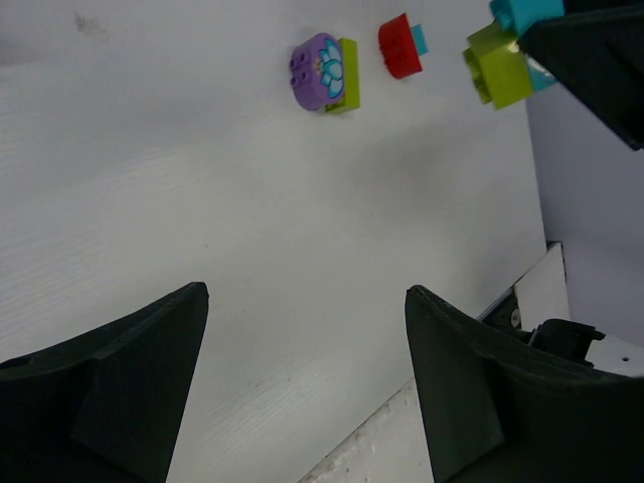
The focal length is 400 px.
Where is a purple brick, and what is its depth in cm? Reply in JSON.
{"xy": [316, 65], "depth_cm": 34.8}
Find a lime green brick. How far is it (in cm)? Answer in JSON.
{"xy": [495, 59], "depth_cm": 18.7}
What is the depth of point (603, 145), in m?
0.63
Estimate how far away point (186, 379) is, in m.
0.13
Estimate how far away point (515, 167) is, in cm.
63.2
